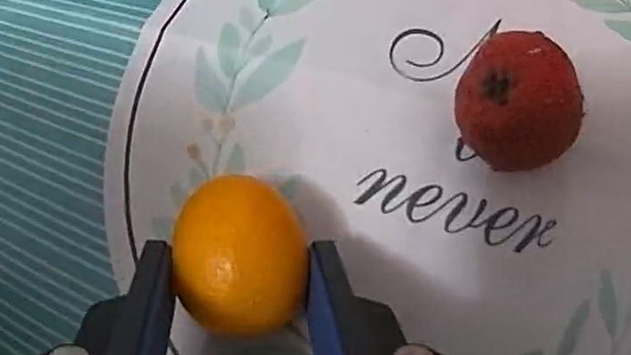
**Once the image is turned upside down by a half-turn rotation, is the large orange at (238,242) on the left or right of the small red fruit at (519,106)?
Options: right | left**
right

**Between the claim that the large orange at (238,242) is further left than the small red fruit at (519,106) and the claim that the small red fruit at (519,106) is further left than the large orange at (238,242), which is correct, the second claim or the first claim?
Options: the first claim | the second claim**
the first claim

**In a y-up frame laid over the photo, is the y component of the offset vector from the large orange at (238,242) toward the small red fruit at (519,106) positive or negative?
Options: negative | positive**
positive

